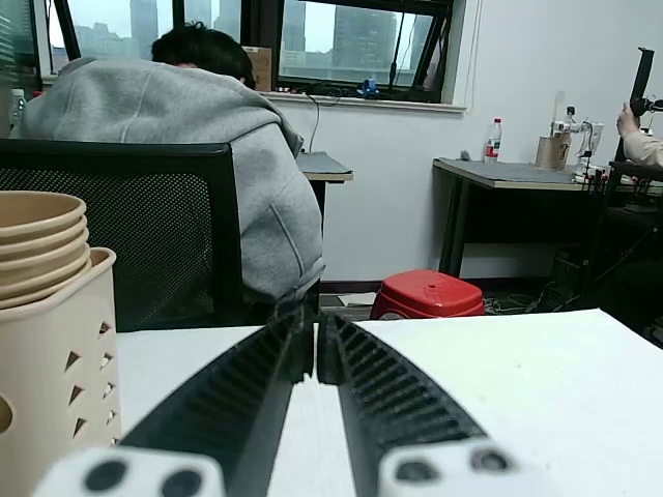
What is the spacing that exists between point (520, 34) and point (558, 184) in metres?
0.556

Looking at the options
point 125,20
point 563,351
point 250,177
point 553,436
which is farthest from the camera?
point 125,20

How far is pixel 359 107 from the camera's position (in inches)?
58.14

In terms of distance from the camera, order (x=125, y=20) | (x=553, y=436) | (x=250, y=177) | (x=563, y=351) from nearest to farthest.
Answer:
(x=553, y=436), (x=563, y=351), (x=250, y=177), (x=125, y=20)

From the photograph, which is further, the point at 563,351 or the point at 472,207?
the point at 472,207

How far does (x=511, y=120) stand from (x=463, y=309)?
840 mm

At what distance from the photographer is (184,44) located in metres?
0.718

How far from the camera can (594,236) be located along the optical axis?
130.4 cm

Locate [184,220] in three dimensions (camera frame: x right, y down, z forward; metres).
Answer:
(-0.149, -0.022, 0.495)

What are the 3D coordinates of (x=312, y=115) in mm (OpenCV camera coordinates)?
(-44, -390, 1463)

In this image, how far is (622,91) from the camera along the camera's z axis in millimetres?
1612

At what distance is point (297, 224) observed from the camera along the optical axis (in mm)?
610

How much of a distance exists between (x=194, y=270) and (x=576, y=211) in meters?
1.392

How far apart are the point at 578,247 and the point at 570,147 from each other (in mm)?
320

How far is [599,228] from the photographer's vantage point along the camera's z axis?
1.282 m

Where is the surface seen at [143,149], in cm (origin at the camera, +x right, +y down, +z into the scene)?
(-16.9, -8.4, 43.6)

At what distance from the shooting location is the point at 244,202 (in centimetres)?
58.5

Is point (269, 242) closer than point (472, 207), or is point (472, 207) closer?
point (269, 242)

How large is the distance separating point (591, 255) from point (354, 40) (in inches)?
38.59

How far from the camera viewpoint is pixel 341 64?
5.163ft

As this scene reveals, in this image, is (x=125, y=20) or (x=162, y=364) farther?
(x=125, y=20)

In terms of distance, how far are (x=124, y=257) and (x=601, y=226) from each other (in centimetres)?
123.1

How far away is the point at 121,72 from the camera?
57.7 cm
